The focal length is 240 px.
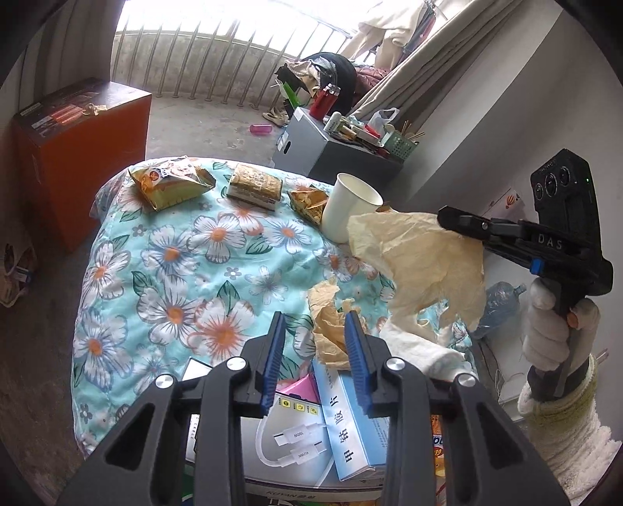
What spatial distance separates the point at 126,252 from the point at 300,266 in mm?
200

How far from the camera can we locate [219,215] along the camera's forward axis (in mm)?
277

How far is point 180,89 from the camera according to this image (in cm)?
140.7

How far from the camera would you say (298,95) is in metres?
1.264

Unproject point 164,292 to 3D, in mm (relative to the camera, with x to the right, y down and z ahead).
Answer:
(-140, 29, 198)

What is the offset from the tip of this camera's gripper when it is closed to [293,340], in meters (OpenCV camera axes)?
(-0.018, 0.044, 0.100)

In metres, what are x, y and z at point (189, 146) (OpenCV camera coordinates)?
(-0.697, -0.655, 1.123)

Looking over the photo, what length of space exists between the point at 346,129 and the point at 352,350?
1107 mm

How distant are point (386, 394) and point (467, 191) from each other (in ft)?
6.120

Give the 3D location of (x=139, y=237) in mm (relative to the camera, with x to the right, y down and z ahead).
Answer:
(-186, -27, 211)

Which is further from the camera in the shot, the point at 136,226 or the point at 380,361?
the point at 136,226

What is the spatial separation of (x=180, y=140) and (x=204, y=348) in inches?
54.81

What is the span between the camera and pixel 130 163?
637 mm

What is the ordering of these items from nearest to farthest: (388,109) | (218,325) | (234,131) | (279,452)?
(279,452)
(218,325)
(388,109)
(234,131)

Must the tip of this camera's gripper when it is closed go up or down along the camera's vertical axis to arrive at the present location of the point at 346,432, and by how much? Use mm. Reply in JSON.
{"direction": "down", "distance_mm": 83}

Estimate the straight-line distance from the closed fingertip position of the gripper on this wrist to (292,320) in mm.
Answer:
117

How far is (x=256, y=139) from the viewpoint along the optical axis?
4.777 ft

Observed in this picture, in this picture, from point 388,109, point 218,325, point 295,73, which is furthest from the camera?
point 295,73

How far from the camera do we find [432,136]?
3.698ft

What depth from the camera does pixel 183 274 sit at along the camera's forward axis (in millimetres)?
217

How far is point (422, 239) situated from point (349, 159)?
94.7 cm

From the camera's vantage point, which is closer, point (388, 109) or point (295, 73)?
point (388, 109)

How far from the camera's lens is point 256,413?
2.54 inches

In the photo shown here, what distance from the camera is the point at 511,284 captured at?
1243 millimetres

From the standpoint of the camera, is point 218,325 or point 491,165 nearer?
point 218,325

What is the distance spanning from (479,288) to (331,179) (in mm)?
998

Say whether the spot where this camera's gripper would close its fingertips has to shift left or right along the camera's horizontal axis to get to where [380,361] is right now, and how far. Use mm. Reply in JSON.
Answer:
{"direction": "right", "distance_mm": 26}
